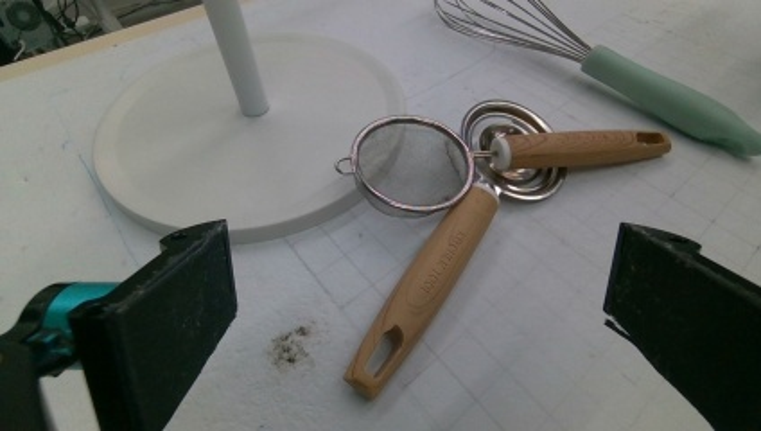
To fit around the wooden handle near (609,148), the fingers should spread 0.020 meters.
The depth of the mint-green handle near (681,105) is 0.261 meters.
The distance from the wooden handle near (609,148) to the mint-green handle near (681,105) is 0.077 meters.
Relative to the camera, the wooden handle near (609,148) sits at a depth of 0.235 meters.
